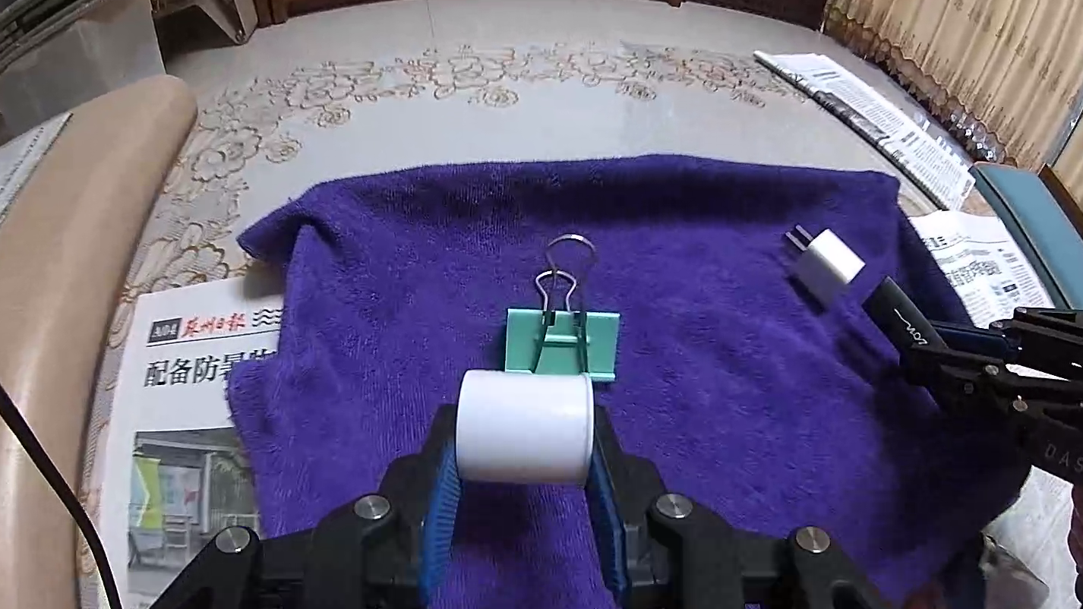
Q1. If a photographer sorted just the green binder clip near (554, 343) and the white roll near (520, 425) into near and far layers, would the green binder clip near (554, 343) go in the foreground or the background? Return JSON.
A1. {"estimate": "the background"}

Q2. If someone looks at a mirrored copy of this photo, which side, right or left, should they search for the purple towel near (769, 408)? Return JSON.
A2. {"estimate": "left"}

Q3. Flicking between left and right images of a stereo camera here, which would appear to jump less: the green binder clip near (554, 343) or the white roll near (520, 425)? Return JSON.
A3. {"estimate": "the green binder clip"}

